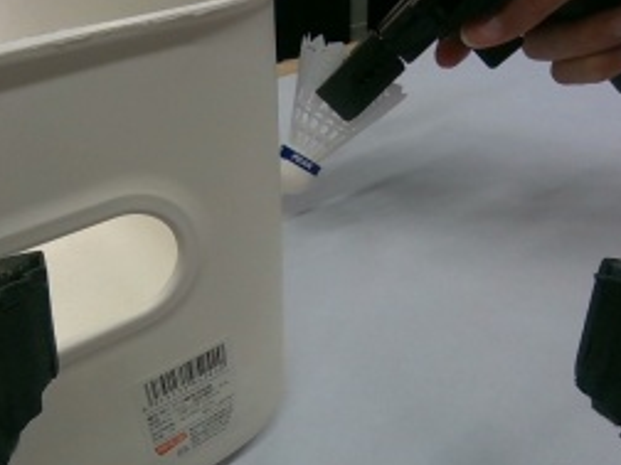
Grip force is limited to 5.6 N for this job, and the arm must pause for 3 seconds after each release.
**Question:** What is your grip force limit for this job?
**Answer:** 5.6 N

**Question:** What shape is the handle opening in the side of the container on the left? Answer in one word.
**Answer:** Oval

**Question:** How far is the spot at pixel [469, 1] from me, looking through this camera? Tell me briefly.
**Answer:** About 24.3 centimeters from the camera.

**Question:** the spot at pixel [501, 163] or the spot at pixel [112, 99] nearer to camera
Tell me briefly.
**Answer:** The spot at pixel [112, 99].

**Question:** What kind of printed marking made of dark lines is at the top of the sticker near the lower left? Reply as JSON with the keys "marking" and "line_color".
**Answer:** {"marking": "barcode", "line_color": "black"}

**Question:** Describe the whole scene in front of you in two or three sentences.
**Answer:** A large off-white plastic bin with a handle opening and a sticker stands on the left of a pale surface. Just behind its edge is a white shuttlecock with a blue band, and a hand reaches in from the upper right along with a black device. Dark gripper fingers show at the left and right edges of the view.

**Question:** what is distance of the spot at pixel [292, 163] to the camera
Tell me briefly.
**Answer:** Roughly 30.8 centimeters from the viewpoint.

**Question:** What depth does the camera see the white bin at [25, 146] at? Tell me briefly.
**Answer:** Roughly 9.3 centimeters.

